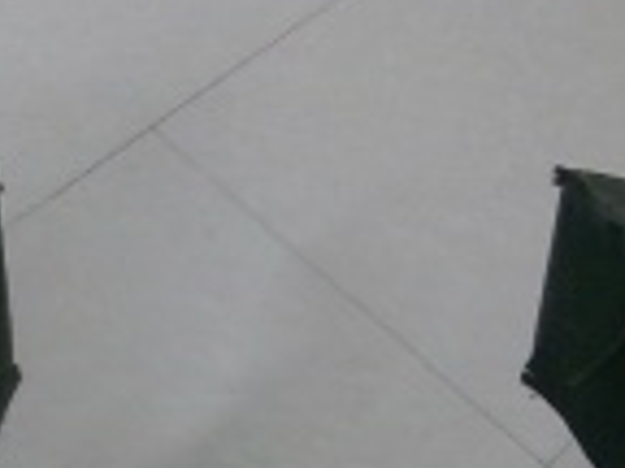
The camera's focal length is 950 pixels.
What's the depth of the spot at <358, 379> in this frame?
15.4 cm
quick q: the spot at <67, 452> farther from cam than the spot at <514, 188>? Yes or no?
no
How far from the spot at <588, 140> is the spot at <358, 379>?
7.0 cm
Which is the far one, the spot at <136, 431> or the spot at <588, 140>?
the spot at <588, 140>
